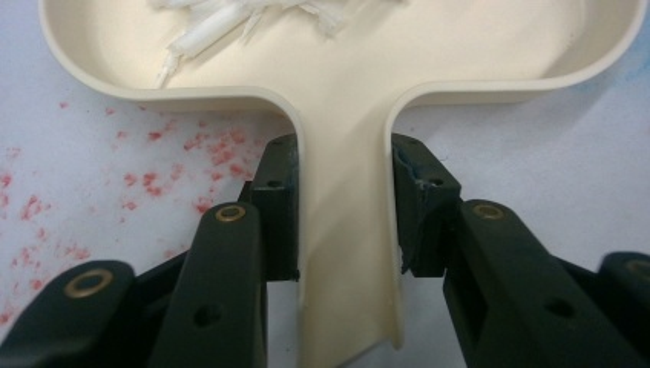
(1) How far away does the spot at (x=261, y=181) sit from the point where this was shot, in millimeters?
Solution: about 74 millimeters
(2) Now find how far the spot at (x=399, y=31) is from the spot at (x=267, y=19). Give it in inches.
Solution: about 1.7 inches
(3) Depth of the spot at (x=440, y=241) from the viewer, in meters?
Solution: about 0.075 meters
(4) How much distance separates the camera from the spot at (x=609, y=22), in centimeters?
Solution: about 9.7 centimeters
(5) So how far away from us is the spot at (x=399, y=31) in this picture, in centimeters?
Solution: about 10.4 centimeters
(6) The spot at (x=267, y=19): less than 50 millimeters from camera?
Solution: no
